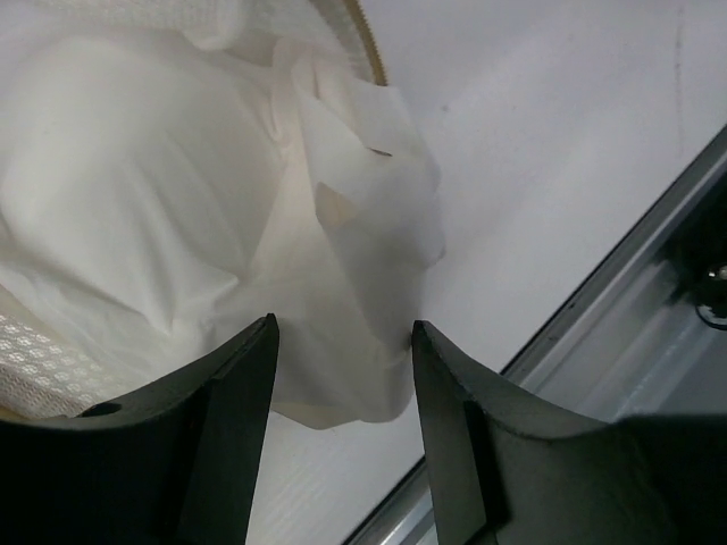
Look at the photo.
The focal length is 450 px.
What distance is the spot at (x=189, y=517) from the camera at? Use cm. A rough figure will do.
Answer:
~8 cm.
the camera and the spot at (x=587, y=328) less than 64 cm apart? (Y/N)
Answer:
Y.
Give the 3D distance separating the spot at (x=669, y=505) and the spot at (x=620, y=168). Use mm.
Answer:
~308 mm.
